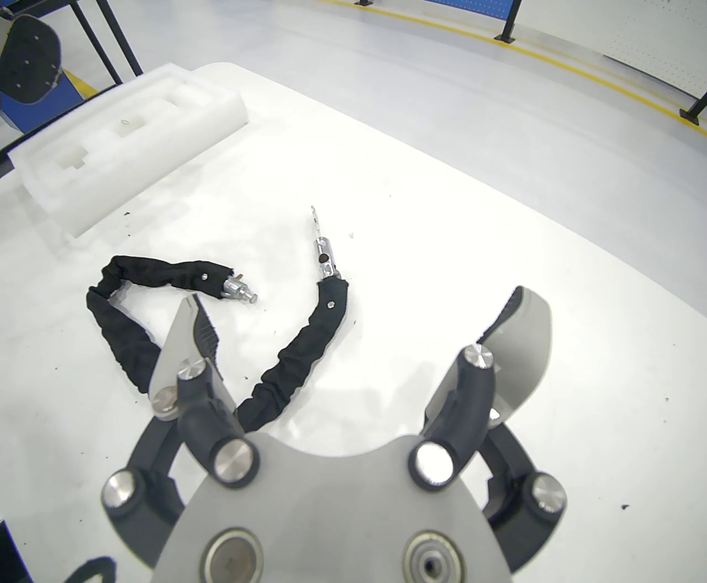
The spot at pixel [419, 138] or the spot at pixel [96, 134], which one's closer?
the spot at pixel [96, 134]
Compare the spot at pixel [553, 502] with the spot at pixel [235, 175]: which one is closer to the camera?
the spot at pixel [553, 502]
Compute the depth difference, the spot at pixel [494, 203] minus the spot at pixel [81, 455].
12.7 centimetres
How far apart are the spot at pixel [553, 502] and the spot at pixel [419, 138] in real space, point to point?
154.1 centimetres
